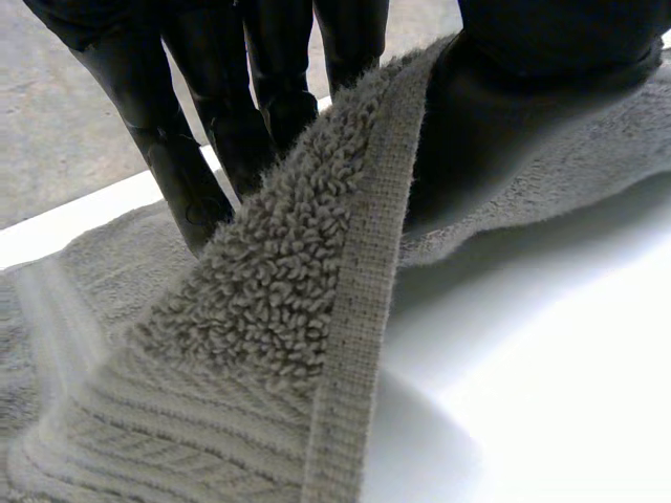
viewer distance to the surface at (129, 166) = 58.9 centimetres
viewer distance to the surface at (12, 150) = 50.0 centimetres
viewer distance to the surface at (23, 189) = 51.7 centimetres
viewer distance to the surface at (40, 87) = 50.3 centimetres
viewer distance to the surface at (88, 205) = 52.5 centimetres
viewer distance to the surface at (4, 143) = 49.4 centimetres
